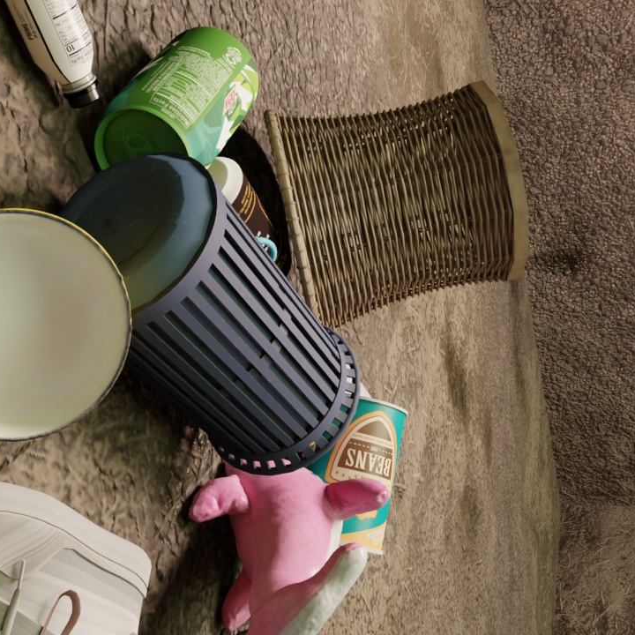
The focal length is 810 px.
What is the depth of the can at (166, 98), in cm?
60.8
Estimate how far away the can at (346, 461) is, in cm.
82.6
